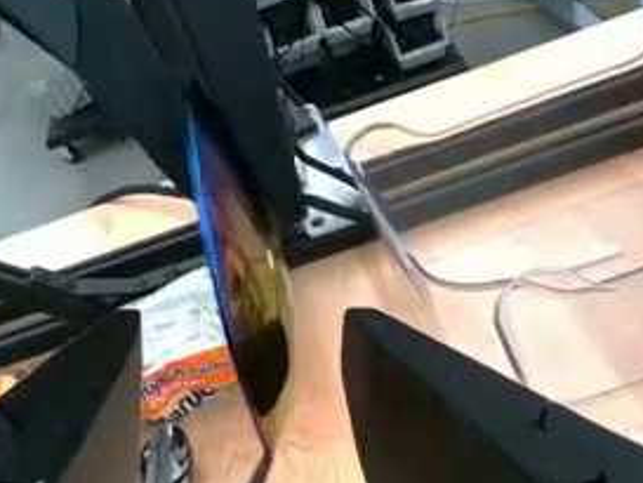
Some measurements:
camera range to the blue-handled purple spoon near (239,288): 4 inches
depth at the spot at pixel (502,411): 3 inches
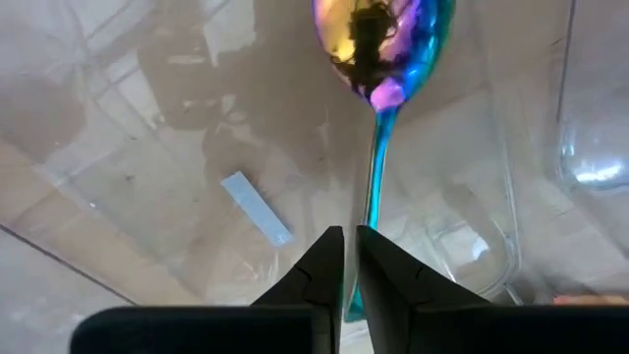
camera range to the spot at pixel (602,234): 6 inches
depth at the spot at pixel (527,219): 6 inches
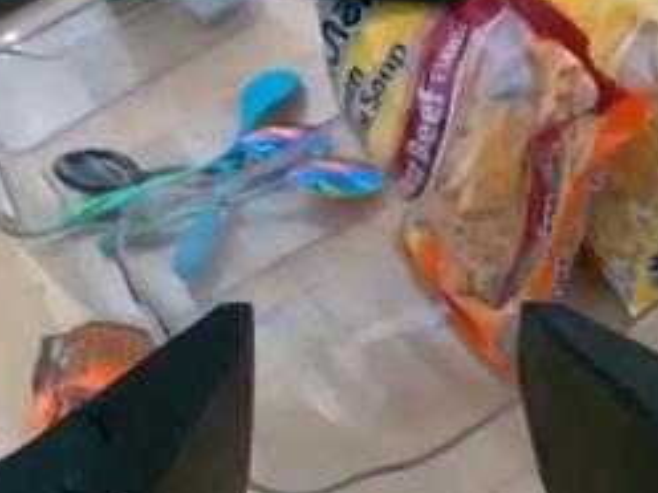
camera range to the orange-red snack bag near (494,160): 11 inches
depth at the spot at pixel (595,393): 3 inches
